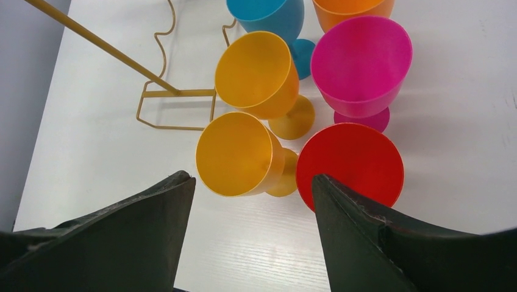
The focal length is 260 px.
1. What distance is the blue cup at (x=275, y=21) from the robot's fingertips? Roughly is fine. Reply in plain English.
My estimate: 0.20 metres.
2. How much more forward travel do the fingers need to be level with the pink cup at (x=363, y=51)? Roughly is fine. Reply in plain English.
That'd be 0.17 metres.
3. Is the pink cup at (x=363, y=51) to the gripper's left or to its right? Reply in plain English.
Right for the pink cup at (x=363, y=51).
